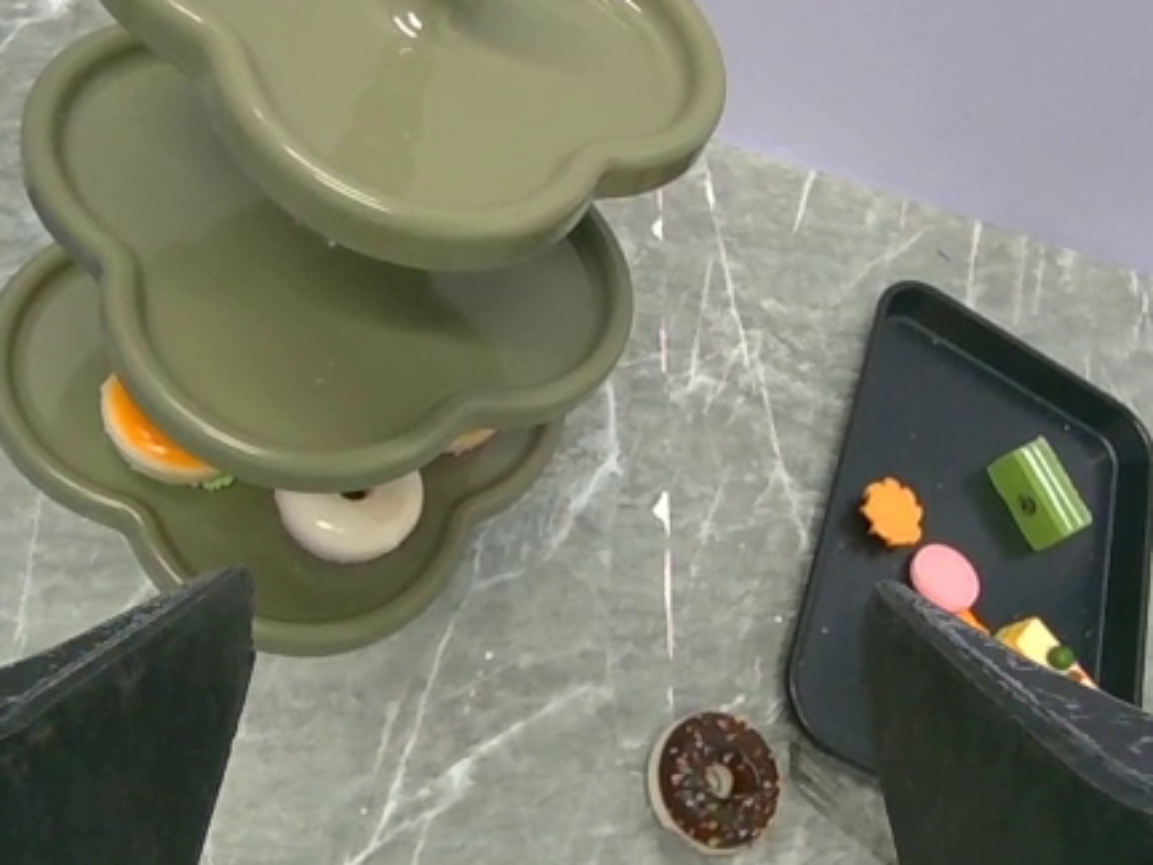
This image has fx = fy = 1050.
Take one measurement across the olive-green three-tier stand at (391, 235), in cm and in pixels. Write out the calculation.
Real size ≈ 23.7 cm
Edges: (24, 163), (628, 283)
Size in pixels = sqrt((628 - 24)^2 + (283 - 163)^2) = 616 px
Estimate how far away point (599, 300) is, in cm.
45.1
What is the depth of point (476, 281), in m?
0.436
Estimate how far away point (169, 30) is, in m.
0.277
